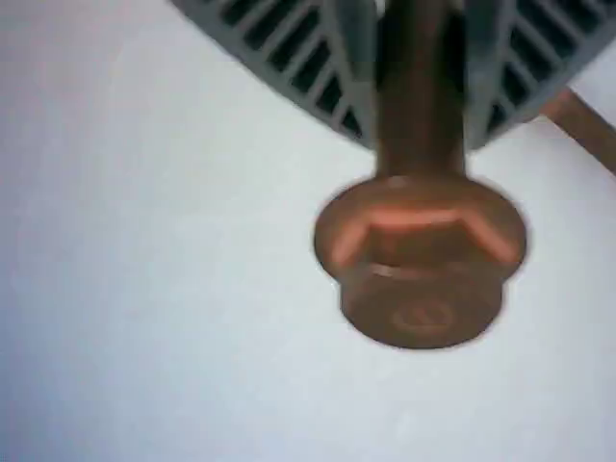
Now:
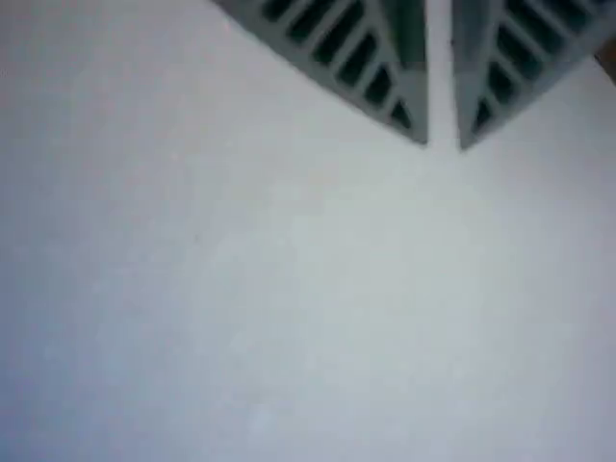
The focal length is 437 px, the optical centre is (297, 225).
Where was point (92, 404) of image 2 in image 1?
[157, 331]
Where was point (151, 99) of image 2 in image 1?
[147, 125]
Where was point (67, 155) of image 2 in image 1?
[101, 177]
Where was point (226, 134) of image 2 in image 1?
[205, 144]
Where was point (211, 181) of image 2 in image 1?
[201, 181]
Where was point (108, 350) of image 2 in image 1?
[159, 299]
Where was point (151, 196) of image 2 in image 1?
[163, 198]
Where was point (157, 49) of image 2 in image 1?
[143, 83]
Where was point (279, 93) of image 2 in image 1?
[237, 106]
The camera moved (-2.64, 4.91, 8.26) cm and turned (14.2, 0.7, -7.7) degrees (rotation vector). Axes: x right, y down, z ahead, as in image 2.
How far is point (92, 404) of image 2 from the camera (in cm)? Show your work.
In image 1: (157, 331)
Lens distortion: small
With the camera's turn undone = (157, 331) rotated by (-14.2, -0.7, 7.7) degrees = (116, 433)
Shift in y = 433 - 404 = 29 px
Pixels from centre = 433 - 225 = 208 px
Depth = (focal length · move down - pixels from centre · move ahead) / shift = (437 · 4.91 - 208 · 8.26) / 29 = (2145.67 - 1718.08) / 29 = 427.59 / 29 = 14.7 cm
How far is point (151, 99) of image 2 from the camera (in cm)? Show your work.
In image 1: (147, 125)
Lens distortion: small
With the camera's turn undone = (147, 125) rotated by (-14.2, -0.7, 7.7) degrees = (153, 216)
Shift in y = 216 - 99 = 117 px
Pixels from centre = 216 - 225 = -9 px
Depth = (focal length · move down - pixels from centre · move ahead) / shift = (437 · 4.91 - (-9) · 8.26) / 117 = (2145.67 - (-74.34)) / 117 = 2220.01 / 117 = 19.0 cm
